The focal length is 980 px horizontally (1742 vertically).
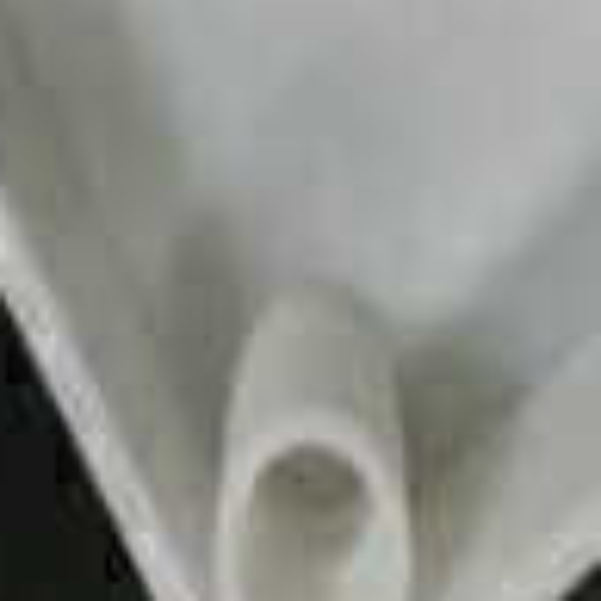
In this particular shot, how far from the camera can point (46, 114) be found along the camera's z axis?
0.165m

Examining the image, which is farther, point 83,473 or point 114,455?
point 83,473

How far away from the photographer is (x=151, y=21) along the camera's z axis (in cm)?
16.4

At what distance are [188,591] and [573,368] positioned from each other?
0.071m

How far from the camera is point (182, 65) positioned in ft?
0.544

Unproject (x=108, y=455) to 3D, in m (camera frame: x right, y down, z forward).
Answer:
(-0.029, 0.013, 0.148)

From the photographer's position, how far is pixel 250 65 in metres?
0.166

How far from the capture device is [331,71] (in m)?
0.166

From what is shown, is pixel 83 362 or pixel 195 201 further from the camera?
pixel 195 201

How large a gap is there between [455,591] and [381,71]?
50mm

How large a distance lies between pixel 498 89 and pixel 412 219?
2.0 centimetres

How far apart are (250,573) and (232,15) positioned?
0.052 m

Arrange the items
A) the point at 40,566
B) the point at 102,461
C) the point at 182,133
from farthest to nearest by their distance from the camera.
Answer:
the point at 40,566
the point at 182,133
the point at 102,461

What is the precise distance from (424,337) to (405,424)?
0.034ft

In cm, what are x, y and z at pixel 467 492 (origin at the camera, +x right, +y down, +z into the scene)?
(2.9, 1.9, 17.4)

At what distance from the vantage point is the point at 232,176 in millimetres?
171

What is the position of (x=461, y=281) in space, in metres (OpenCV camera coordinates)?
(0.029, -0.002, 0.176)

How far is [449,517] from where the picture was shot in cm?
17.3

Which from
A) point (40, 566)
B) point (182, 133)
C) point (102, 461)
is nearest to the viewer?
point (102, 461)

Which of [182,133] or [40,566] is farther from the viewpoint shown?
[40,566]

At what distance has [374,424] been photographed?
0.505 feet

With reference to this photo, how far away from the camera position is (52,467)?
0.186 metres

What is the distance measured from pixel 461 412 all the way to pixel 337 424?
39mm
